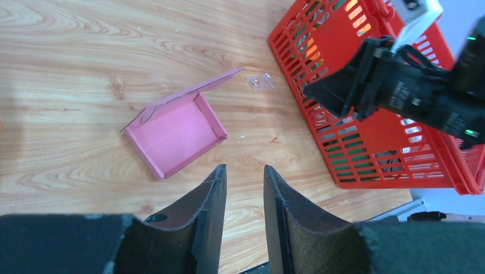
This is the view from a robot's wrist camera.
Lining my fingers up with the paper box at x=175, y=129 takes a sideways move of 10.7 cm left.
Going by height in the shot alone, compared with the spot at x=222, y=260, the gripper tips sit higher.
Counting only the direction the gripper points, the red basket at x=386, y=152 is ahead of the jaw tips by 18.2 cm.
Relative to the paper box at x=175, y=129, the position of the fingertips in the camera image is lower.
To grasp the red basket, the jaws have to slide right.
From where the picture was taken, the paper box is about 37.4 cm away.
